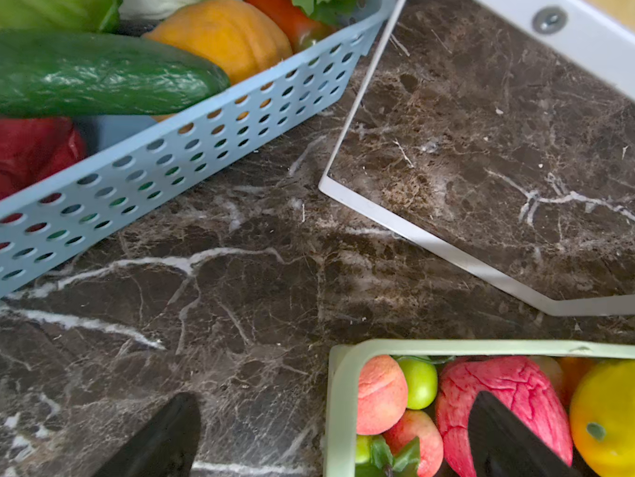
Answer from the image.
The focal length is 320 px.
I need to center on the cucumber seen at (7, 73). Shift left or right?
Left
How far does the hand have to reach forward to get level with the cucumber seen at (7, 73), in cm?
Roughly 6.5cm
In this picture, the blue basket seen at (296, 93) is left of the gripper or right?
Left
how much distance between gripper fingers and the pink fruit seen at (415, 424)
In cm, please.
Roughly 10.7cm
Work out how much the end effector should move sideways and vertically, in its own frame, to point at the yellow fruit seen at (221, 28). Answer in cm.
5.1cm to the left; 10.2cm up
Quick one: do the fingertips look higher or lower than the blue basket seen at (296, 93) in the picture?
Lower
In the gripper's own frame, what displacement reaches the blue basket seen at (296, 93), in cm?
1.8cm to the left; 7.3cm up; 13.9cm forward
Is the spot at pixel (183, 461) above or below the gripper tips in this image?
Below
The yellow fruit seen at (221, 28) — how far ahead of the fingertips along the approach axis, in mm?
Roughly 117mm
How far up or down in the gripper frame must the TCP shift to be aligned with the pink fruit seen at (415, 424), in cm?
8.1cm down
